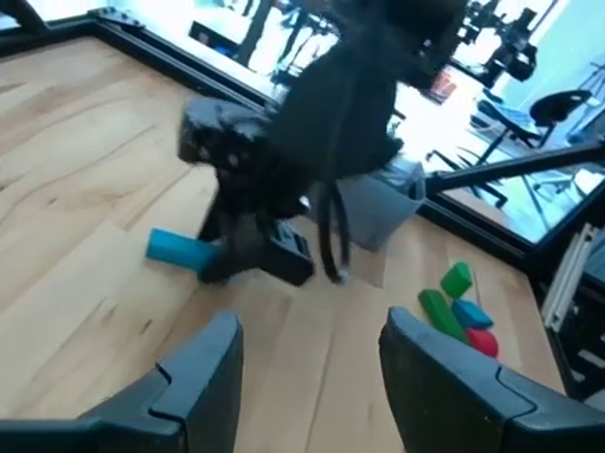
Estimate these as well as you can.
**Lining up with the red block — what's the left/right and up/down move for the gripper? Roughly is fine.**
203 mm right, then 180 mm down

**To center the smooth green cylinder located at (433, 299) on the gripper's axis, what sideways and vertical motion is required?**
166 mm right, then 155 mm down

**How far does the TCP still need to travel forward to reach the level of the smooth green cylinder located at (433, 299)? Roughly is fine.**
342 mm

